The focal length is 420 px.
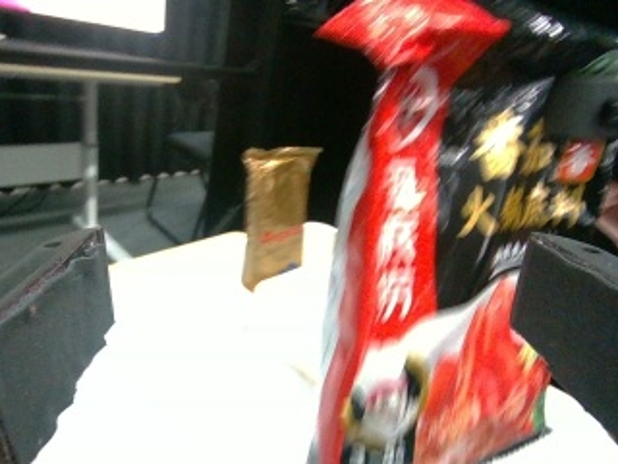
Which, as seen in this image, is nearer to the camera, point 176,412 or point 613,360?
point 613,360

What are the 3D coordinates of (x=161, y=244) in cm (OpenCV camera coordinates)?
(-67.9, 5.8, 187.4)

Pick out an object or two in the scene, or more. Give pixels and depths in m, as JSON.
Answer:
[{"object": "standing packet", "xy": [279, 215], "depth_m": 0.431}]

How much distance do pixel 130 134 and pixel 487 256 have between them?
242.0 centimetres

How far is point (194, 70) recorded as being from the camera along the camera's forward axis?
126.0 centimetres

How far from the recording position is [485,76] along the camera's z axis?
0.510 feet

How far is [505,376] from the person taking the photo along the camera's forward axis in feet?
0.622

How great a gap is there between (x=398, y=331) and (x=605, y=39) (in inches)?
5.47

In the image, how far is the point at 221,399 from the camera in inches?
14.02

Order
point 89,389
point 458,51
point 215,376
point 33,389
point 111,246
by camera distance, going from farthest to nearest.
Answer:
point 111,246 > point 215,376 > point 89,389 > point 458,51 > point 33,389

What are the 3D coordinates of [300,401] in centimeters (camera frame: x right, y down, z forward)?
(-0.8, 15.2, 37.7)

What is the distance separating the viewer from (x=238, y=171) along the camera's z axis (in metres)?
1.541

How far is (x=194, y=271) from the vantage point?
0.530 meters

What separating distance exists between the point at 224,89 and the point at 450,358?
1384 millimetres

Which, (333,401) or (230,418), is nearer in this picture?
(333,401)

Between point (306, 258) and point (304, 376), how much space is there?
0.144 metres

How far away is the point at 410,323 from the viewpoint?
0.524 ft

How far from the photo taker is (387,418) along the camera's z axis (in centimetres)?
15.7
